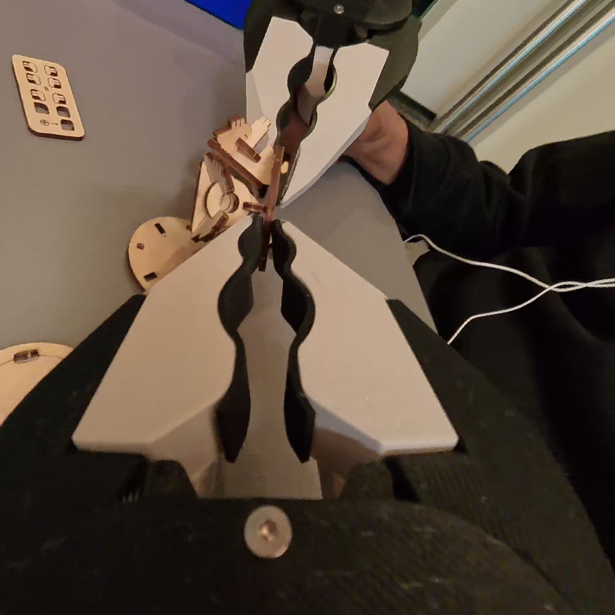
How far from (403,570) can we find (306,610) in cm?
1.2

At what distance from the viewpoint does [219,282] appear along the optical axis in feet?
0.322

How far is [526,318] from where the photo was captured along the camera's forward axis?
0.334 m

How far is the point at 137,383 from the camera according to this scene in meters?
0.074

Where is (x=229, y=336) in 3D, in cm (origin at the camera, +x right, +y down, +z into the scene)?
(-1.7, 0.5, 8.5)

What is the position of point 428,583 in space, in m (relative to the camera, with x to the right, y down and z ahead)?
(0.013, 0.031, 0.052)

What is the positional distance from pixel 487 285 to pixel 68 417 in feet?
1.186

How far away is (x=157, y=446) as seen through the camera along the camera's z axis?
65mm

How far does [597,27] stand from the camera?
7.438 feet

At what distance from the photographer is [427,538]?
55mm

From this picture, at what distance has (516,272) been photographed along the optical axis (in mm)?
358

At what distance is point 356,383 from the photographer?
3.06 inches

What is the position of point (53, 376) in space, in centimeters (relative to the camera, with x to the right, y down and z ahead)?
(-4.9, 1.2, 7.3)

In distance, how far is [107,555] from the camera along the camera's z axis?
1.97 inches
